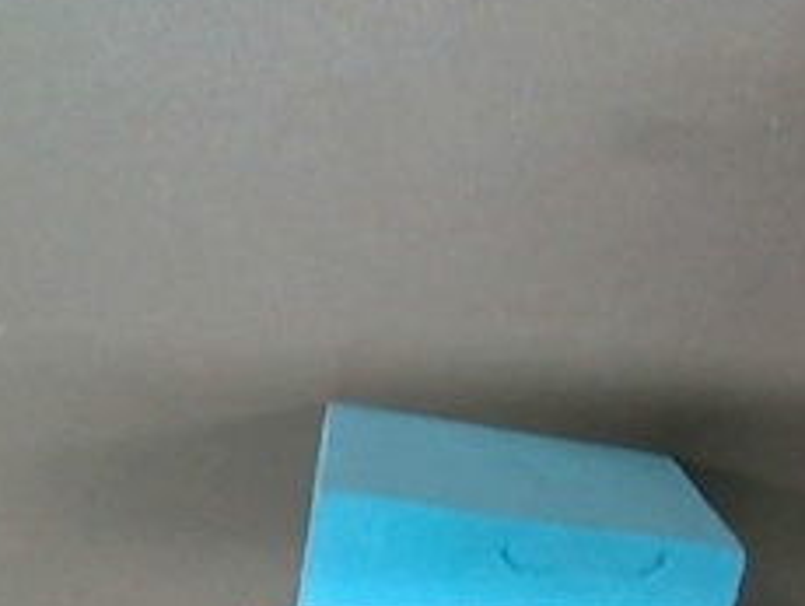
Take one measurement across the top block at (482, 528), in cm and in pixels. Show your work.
Actual span ~ 5.9 cm
Opposite edges: (312, 506), (742, 564)
Span in the image = sqrt((742 - 312)**2 + (564 - 506)**2) = 434 px
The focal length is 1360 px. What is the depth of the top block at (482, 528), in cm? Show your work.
Distance from the camera = focal length * actual span / span in the image = 1360 * 5.9 / 434 = 18.5 cm
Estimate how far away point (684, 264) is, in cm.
23.8
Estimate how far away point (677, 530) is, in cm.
19.1
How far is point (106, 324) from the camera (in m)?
0.229
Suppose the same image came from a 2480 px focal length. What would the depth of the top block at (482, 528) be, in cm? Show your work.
Distance from the camera = focal length * actual span / span in the image = 2480 * 5.9 / 434 = 33.7 cm
